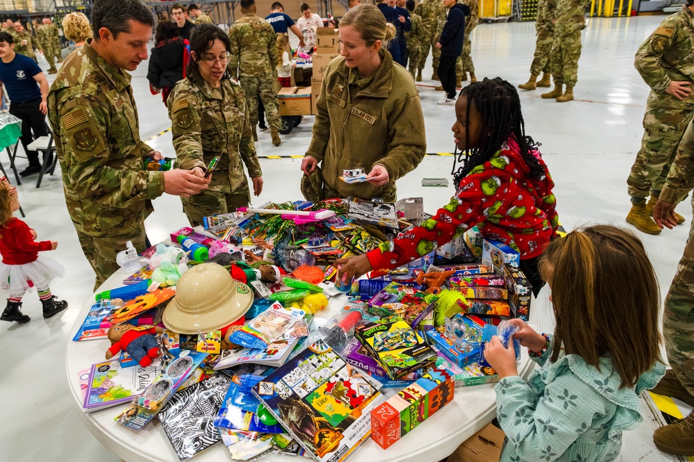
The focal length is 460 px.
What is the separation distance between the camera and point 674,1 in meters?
20.1

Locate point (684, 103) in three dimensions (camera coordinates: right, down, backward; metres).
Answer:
(2.74, -1.03, -3.71)

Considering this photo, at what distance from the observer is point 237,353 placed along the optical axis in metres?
1.53

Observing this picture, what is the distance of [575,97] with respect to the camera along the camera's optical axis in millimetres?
8430

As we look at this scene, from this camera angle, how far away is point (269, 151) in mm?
6656

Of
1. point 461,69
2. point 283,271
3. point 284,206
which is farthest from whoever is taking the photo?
point 461,69

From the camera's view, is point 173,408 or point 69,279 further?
point 69,279

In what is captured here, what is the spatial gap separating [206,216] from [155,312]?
0.93 m

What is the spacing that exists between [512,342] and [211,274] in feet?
3.47

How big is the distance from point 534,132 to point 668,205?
180 inches

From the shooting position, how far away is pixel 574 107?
7.82 metres

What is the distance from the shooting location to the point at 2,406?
105 inches

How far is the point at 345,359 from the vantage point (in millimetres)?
1556

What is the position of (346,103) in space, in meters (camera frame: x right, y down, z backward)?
(0.00, -0.73, -2.61)

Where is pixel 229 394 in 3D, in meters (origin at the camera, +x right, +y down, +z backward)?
(-0.37, 0.51, -1.43)

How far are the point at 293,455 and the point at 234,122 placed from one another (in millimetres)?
2097

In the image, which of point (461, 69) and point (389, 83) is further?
point (461, 69)

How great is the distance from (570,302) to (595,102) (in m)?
8.15

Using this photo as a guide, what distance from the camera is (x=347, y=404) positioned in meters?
1.37

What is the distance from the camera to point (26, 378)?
9.43 feet

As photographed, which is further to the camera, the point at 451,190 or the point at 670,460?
the point at 451,190

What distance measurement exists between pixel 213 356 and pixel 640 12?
27013 mm

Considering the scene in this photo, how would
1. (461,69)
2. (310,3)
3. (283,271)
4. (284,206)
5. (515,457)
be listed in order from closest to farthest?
1. (515,457)
2. (283,271)
3. (284,206)
4. (461,69)
5. (310,3)
